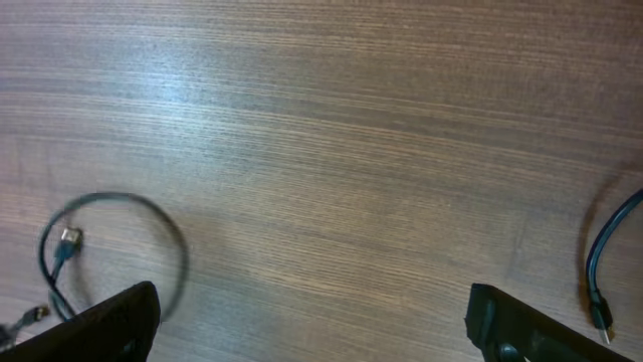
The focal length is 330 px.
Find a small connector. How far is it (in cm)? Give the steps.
Pixel: (599, 308)
Endpoints: (593, 291), (610, 341)
Span in the image = √((610 - 593)² + (341 - 291)²) = 53 px
Real span ≈ 4.2 cm
Distance from the camera = focal length · real span / span in the image = 330 · 4.2 / 53 = 26.2 cm
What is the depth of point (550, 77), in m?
0.234
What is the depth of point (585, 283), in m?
0.245
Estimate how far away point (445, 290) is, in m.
0.267
